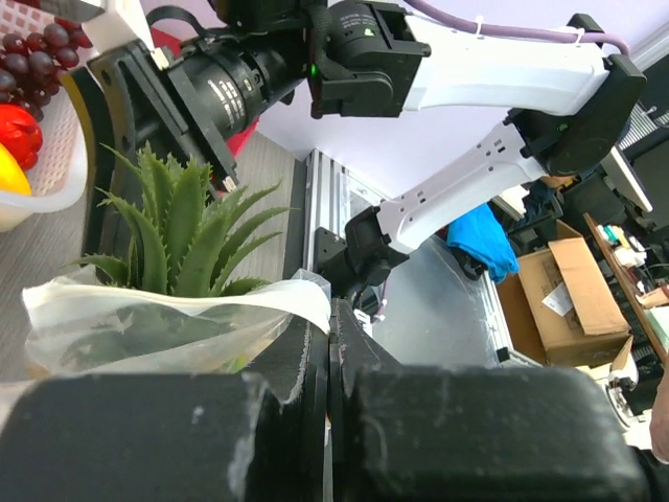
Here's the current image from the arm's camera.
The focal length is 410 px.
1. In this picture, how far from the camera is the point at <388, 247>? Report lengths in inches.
20.6
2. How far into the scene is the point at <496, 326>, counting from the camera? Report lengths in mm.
944
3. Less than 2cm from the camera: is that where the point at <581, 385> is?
no
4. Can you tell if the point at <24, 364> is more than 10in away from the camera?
yes
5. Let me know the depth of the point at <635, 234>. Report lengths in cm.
339.7
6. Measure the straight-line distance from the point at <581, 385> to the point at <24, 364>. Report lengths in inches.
16.4
